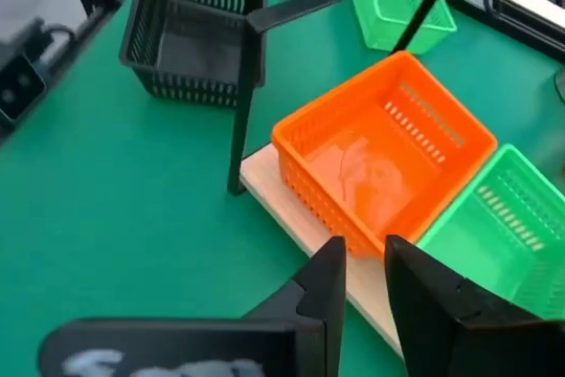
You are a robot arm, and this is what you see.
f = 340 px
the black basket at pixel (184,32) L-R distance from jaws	Left 161 millimeters.
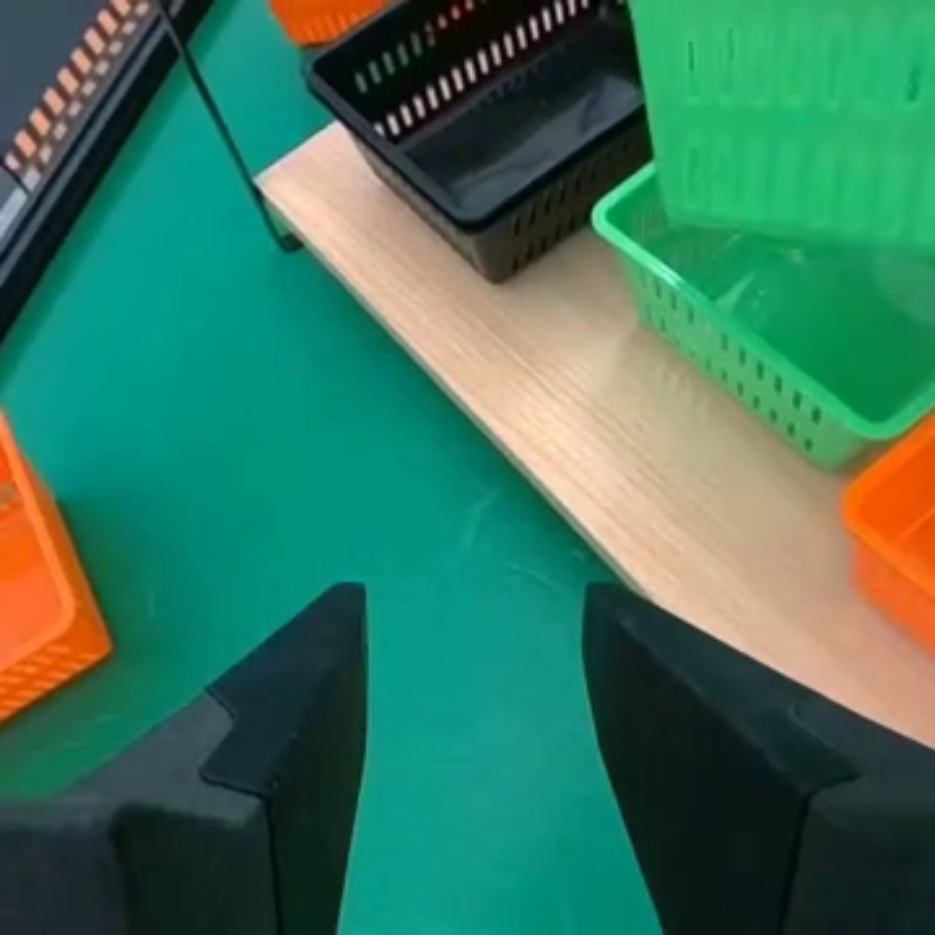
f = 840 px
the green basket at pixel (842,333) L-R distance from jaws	Right 148 millimeters.
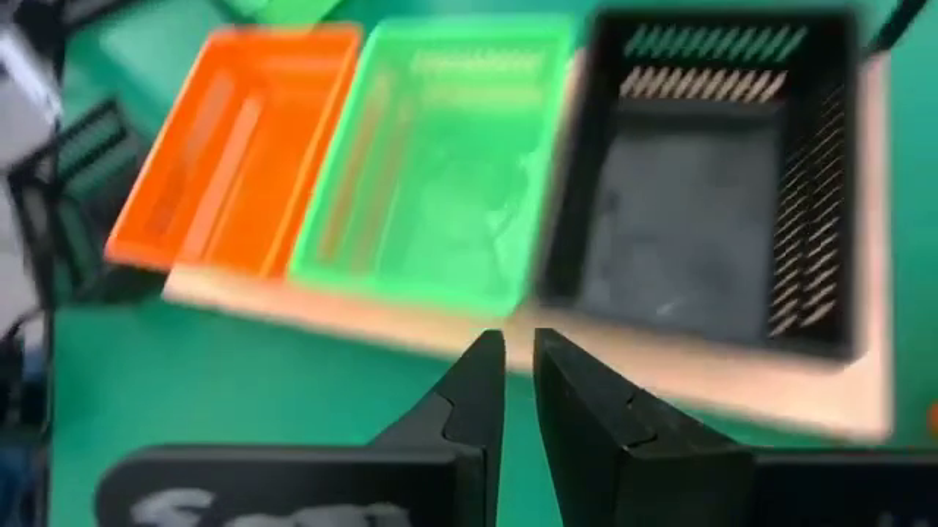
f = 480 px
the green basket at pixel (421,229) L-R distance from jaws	Left 38 millimeters.
